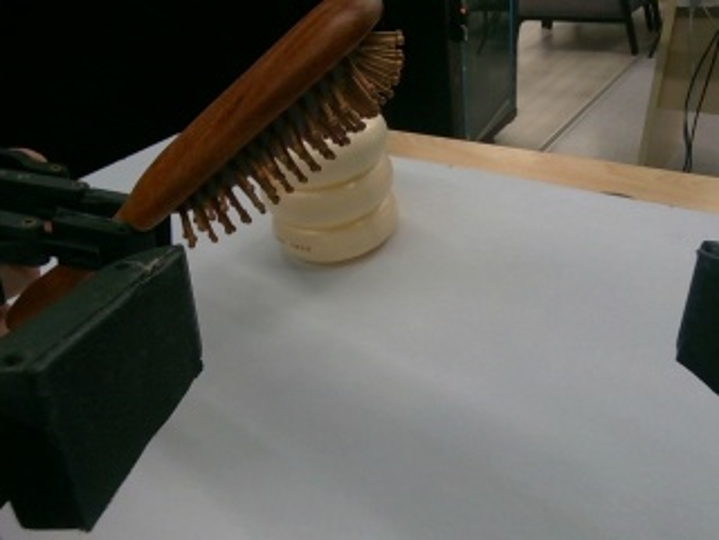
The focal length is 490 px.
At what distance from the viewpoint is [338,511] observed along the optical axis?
0.224 metres

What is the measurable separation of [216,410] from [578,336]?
0.705 ft

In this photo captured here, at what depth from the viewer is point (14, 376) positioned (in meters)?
0.057

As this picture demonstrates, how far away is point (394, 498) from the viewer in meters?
0.224

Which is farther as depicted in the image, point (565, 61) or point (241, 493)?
point (565, 61)

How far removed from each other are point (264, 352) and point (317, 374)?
0.145ft

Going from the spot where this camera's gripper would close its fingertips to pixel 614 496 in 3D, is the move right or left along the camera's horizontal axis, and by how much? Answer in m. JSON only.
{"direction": "right", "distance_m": 0.093}

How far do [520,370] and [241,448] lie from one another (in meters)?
0.157

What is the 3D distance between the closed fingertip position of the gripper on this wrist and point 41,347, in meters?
0.075

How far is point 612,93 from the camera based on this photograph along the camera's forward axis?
2.391m

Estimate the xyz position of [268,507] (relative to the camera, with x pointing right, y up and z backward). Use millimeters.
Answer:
(-42, -112, -234)

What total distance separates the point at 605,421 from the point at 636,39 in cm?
354.7

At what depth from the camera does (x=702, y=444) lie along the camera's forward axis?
0.214 metres

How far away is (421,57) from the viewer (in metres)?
1.505

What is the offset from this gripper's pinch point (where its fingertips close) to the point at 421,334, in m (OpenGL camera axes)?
(0.020, -0.034, -0.194)

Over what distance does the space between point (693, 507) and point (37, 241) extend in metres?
0.295

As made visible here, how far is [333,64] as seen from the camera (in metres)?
0.157

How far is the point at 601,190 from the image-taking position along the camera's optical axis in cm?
43.9

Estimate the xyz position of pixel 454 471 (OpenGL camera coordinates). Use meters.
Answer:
(0.046, -0.096, -0.228)

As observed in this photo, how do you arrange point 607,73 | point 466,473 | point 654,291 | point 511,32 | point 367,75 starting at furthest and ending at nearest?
point 607,73, point 511,32, point 654,291, point 466,473, point 367,75

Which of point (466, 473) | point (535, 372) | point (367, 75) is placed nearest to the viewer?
point (367, 75)

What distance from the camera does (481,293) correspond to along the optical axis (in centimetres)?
32.4

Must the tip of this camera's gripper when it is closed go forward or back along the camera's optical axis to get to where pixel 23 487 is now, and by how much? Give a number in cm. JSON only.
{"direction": "back", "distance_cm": 4.8}

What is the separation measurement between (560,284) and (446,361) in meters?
0.101

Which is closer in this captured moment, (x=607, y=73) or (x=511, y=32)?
(x=511, y=32)

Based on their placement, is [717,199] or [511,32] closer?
[717,199]

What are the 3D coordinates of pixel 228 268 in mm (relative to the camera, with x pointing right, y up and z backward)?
(-104, 1, -402)
